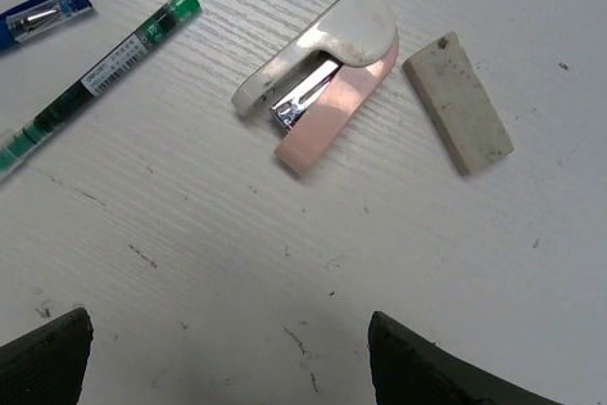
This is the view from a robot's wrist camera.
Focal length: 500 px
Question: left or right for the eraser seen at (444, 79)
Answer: Right!

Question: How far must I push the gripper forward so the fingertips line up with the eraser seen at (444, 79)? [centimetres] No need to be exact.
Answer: Roughly 10 cm.

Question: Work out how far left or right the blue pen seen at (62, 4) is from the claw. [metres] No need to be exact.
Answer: Close to 0.07 m to the left.

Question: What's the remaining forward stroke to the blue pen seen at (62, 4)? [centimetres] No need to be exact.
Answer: About 13 cm.

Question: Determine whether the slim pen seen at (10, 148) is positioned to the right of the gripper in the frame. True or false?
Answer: False

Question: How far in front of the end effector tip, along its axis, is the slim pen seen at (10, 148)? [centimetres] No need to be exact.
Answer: Approximately 9 cm.

